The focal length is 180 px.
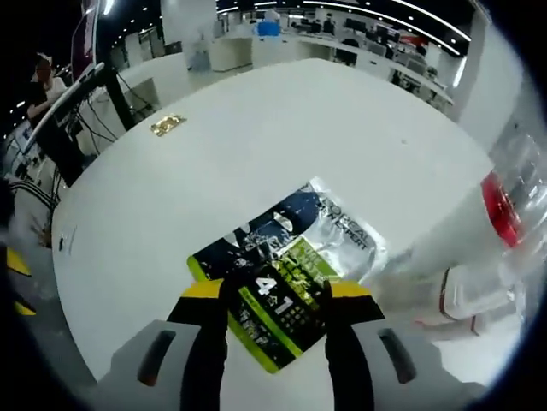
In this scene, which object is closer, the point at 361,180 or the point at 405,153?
the point at 361,180

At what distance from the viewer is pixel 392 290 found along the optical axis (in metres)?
0.125

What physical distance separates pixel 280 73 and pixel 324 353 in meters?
0.613

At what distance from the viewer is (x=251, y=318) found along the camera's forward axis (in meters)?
0.116

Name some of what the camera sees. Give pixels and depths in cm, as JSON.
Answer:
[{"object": "flat skincare packet", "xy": [282, 274], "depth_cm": 13.7}, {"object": "white bench", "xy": [256, 145], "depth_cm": 23.0}]

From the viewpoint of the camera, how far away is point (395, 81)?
2.453m

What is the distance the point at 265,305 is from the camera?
12.2cm

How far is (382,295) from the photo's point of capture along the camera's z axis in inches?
4.83

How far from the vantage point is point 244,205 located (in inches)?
6.95

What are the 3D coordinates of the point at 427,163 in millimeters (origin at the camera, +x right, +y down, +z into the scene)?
(270, -68, 231)

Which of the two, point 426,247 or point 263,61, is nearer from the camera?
point 426,247

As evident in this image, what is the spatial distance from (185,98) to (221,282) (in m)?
0.440

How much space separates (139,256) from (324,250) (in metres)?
0.180

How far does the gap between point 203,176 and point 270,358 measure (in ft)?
0.636

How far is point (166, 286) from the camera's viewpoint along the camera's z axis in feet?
0.415

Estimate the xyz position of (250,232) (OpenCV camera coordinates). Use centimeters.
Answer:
(-2.2, 2.7, 15.8)

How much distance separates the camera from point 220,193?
0.606 feet

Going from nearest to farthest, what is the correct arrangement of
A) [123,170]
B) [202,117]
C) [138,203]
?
[138,203] → [123,170] → [202,117]
